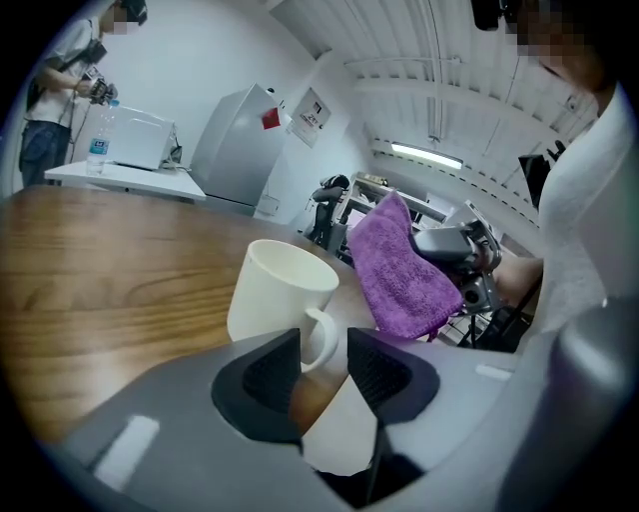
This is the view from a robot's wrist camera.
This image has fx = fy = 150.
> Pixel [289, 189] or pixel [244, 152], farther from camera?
pixel [289, 189]
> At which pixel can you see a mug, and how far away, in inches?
[277, 293], 4 inches
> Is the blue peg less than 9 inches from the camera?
can't see any blue peg
